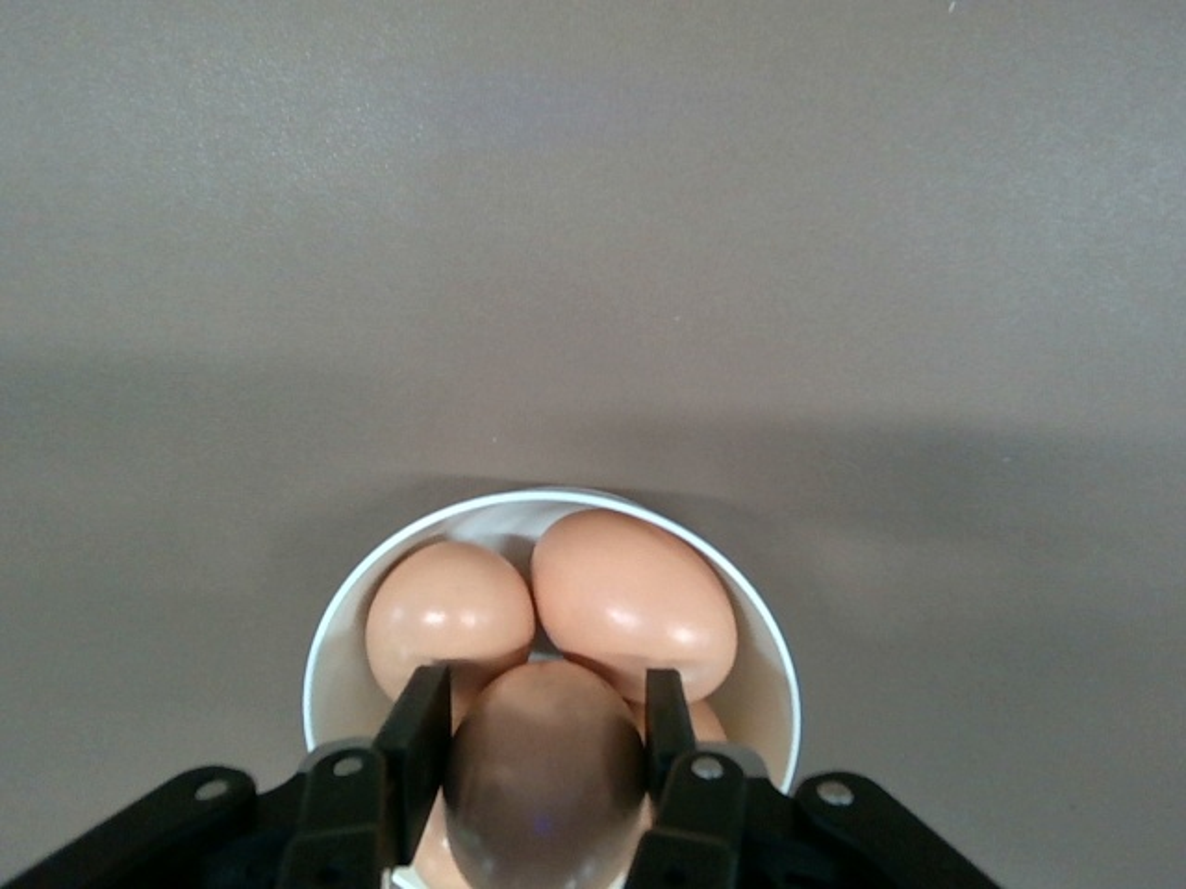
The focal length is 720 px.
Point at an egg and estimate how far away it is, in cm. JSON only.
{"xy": [632, 602], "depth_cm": 16.6}
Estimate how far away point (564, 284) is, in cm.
19.5
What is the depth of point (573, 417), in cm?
20.2
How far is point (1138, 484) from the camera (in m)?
0.203
